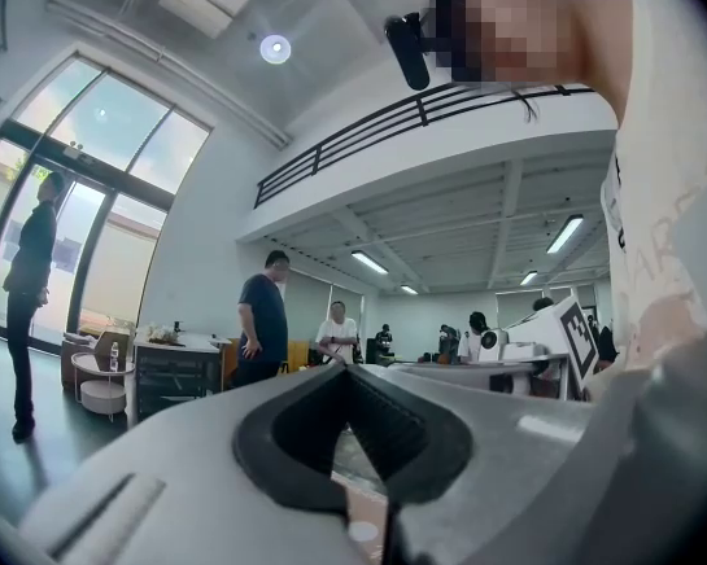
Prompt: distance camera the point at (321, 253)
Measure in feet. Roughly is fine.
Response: 13 feet

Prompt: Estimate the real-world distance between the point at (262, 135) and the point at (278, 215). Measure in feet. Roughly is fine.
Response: 8 feet

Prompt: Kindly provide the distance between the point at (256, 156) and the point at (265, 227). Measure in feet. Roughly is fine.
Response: 7 feet

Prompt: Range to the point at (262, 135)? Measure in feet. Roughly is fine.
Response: 10 feet

